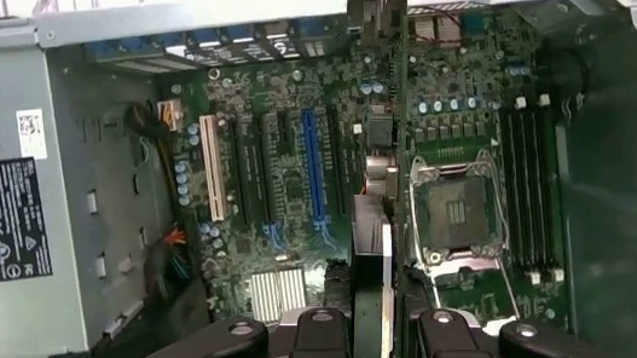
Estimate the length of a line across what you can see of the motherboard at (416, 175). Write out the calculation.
Real size: about 31.8 cm
Edge pixels: (176, 193), (555, 166)
Size in the image = sqrt((555 - 176)^2 + (193 - 166)^2) = 380 px
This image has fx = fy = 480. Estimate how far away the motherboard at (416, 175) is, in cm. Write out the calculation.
Depth = focal length * real size / size in the image = 480 * 31.8 / 380 = 40.2 cm
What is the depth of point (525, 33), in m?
0.400
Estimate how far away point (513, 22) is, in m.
0.372
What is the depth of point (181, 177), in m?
0.389
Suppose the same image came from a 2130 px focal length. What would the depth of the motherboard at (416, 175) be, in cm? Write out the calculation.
Depth = focal length * real size / size in the image = 2130 * 31.8 / 380 = 178.2 cm
